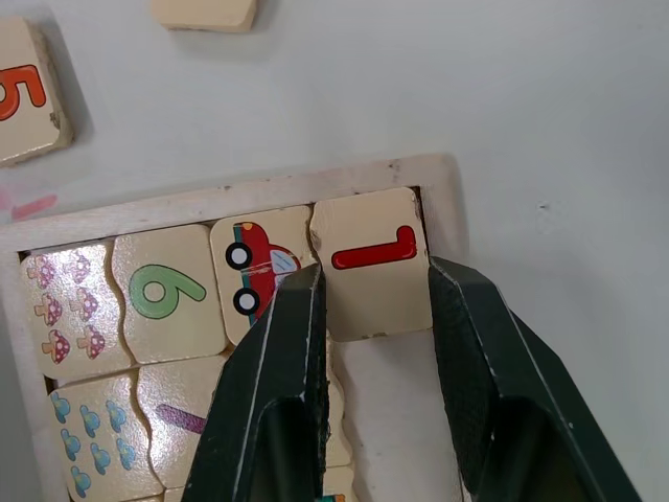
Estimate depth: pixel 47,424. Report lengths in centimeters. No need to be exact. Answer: 12 centimeters
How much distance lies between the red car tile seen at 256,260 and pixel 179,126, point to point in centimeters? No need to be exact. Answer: 4 centimeters
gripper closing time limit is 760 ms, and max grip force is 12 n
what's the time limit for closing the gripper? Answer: 760 ms
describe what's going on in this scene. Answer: a dark two-fingered gripper is at a cream tile in the corner of a shallow wooden tray of puzzle tiles. the tiles show numbers and little pictures, and a couple of loose ones are lying outside the tray on a pale surface.
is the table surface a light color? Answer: yes, it's a whitish surface.
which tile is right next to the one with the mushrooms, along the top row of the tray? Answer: the tile with the green number
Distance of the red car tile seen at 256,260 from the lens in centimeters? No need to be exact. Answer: 11 centimeters
